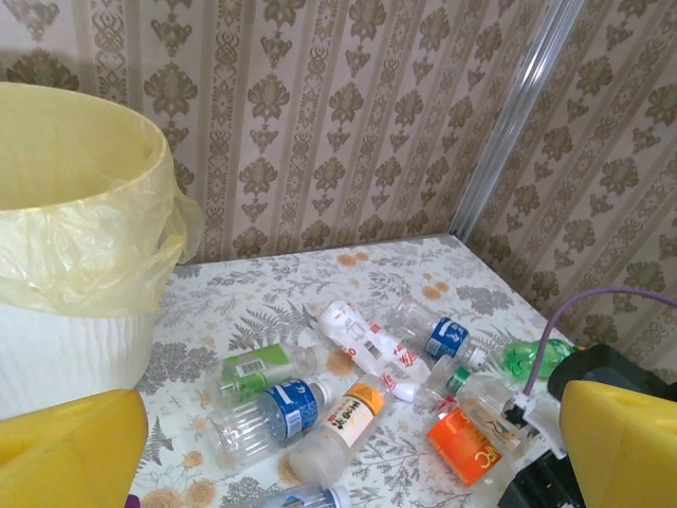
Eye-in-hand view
Width-wise, the cropped bottle at x=325, y=452 comes in at 5.3 cm.
The true length of the cropped bottle at x=325, y=452, not its pixel size, is 16.0 cm.
Along its longest axis, the white-capped bottle at x=245, y=433 measures 14.9 cm.
